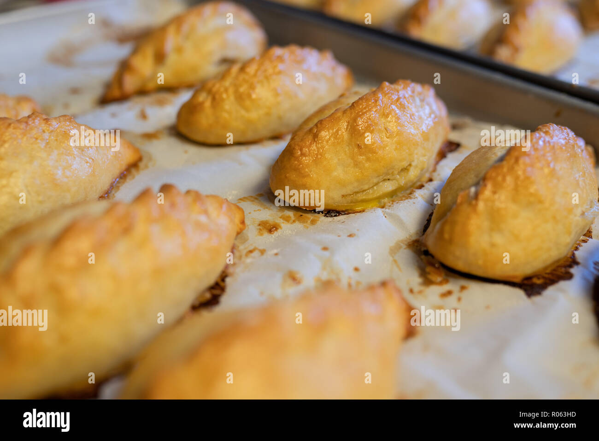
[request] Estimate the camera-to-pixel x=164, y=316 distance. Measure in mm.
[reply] 316 millimeters
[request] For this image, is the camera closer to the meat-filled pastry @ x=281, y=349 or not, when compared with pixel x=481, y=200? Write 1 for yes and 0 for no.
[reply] 1
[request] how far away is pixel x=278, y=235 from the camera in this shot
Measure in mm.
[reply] 380 millimeters
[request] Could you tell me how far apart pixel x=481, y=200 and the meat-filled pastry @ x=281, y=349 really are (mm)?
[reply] 123 millimeters
